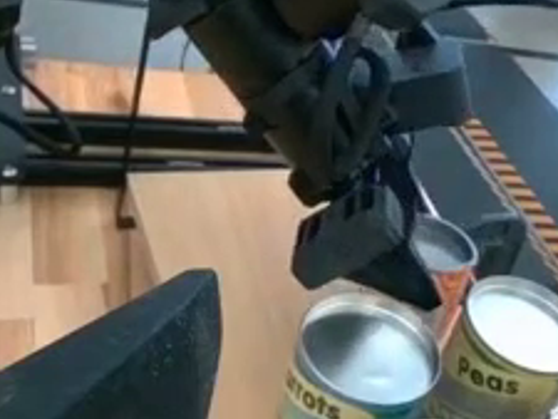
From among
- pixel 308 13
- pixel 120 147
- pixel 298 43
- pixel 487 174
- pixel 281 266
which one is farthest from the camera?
pixel 487 174

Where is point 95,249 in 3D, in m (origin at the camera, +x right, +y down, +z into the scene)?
(-0.126, 0.027, 0.597)

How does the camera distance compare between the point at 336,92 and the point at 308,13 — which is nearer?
the point at 308,13

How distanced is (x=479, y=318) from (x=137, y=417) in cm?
34.7

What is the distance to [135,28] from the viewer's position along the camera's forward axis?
259.3 cm

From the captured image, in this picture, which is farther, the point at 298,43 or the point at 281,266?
the point at 281,266

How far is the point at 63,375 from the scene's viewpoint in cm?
7.8

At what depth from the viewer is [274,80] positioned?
40.4 cm

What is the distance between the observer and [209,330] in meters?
0.103

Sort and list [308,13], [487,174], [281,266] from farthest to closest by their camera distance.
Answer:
[487,174]
[281,266]
[308,13]

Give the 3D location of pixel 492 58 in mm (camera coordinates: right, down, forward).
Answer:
(844, -599, 3068)

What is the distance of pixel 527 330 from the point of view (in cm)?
40.9

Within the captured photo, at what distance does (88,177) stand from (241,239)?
0.495ft

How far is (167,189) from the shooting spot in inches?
23.36

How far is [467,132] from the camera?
2553mm

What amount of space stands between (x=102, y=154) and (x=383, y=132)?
31.1 centimetres

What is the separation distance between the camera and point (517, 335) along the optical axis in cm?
40.3

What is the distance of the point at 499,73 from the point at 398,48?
106.24 inches

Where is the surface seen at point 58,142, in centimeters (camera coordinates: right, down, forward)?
(-16.7, -5.3, 65.7)

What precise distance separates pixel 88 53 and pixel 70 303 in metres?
1.971

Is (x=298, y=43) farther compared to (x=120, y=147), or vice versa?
(x=120, y=147)

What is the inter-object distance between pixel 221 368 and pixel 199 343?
1.266 feet

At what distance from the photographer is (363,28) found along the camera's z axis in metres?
0.384
